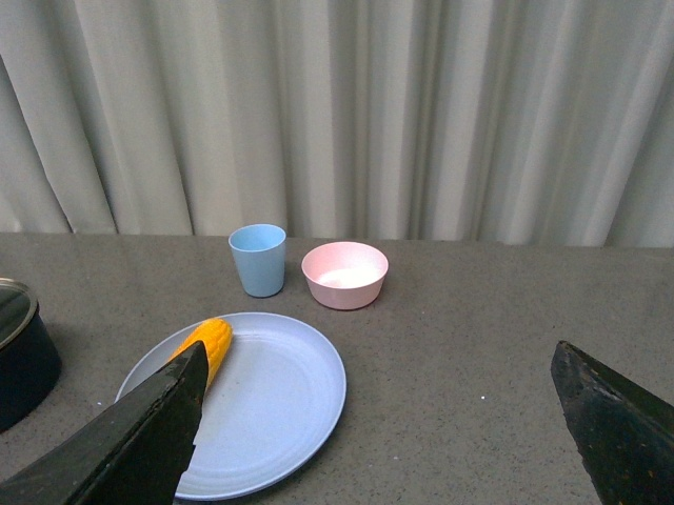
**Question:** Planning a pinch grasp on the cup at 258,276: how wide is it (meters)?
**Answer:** Probably around 0.064 m.

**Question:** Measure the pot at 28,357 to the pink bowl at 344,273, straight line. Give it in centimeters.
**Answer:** My estimate is 39.5 cm.

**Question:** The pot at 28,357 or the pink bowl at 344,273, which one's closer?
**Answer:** The pot, I think.

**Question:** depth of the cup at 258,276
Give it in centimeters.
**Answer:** Around 56.7 cm.

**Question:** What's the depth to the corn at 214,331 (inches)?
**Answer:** Around 18.4 in.

